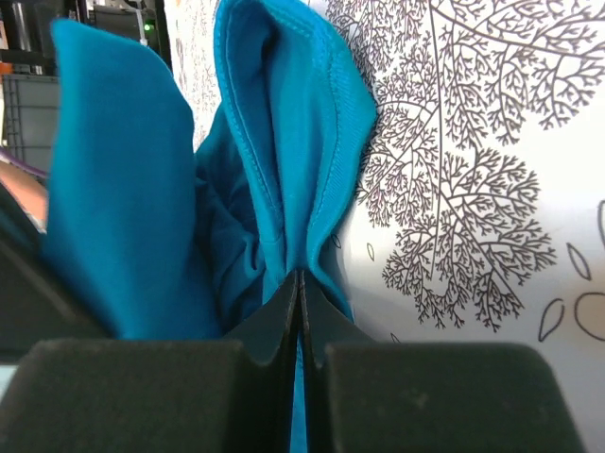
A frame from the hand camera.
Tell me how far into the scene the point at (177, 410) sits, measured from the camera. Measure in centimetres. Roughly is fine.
3 centimetres
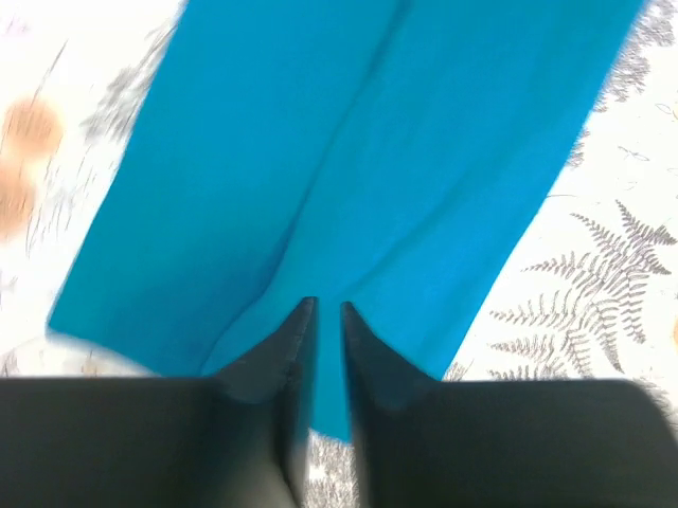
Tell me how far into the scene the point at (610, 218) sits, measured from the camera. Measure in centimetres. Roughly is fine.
24 centimetres
